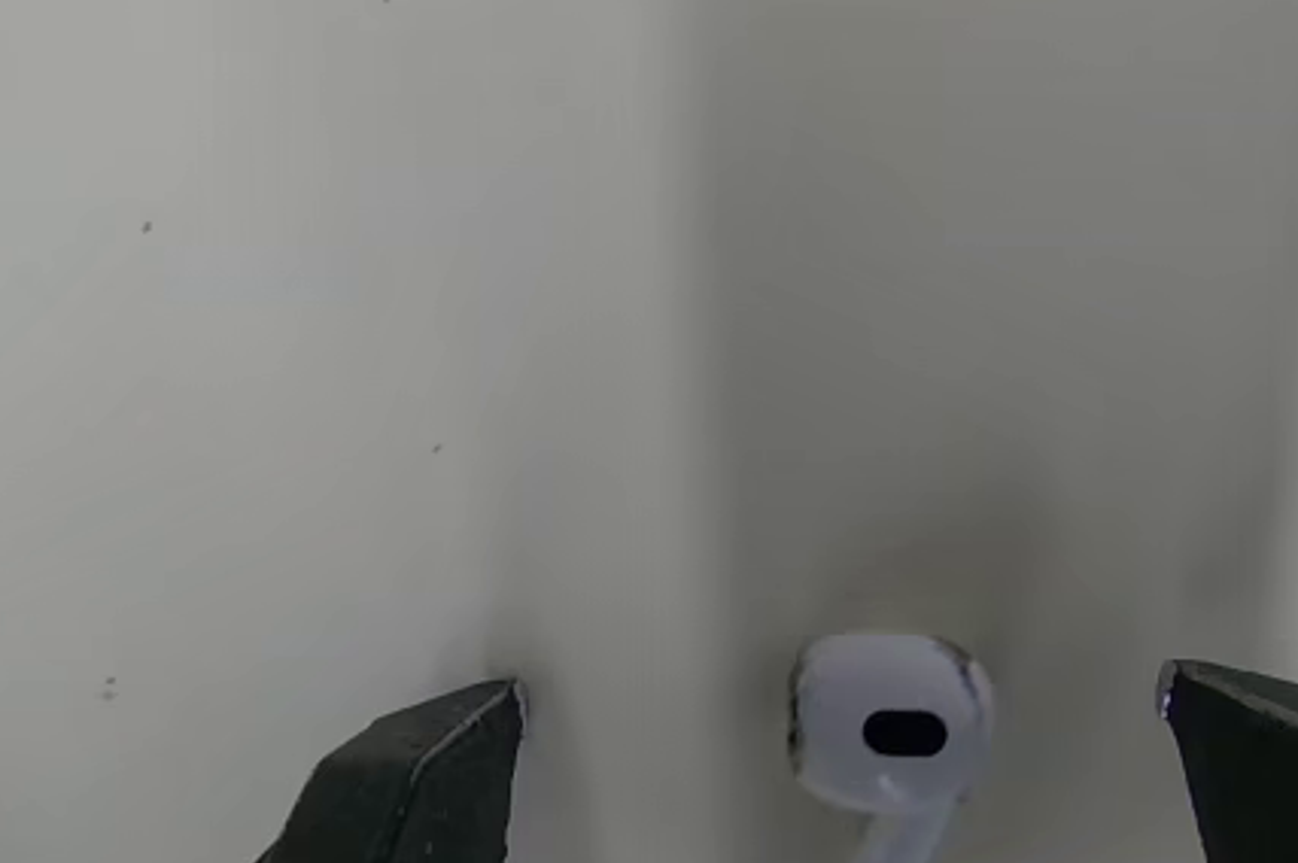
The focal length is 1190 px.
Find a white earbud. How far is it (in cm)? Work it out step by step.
Location: (886, 706)
Endpoints: (804, 780), (971, 780)
Size in pixels = 971 - 804 = 167 px
Physical size ≈ 1.4 cm
Depth = focal length · physical size / size in pixels = 1190 · 1.4 / 167 = 10.0 cm
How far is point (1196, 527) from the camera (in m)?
0.10
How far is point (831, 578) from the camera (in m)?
0.10
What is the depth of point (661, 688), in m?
0.10
